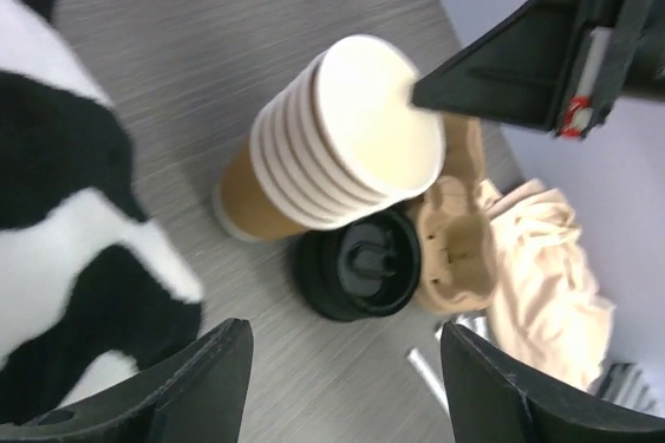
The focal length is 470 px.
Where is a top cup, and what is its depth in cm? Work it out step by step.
Position in the image: (386, 142)
Endpoints: (339, 41), (416, 195)
Apparent span = √((416 − 339)² + (195 − 41)²) = 172 px
Physical span ≈ 8.5 cm
Distance from the camera = focal length × physical span / apparent span = 470 × 8.5 / 172 = 23.2 cm
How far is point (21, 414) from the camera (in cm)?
18.8
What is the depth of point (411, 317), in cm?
46.5
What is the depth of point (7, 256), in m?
0.167
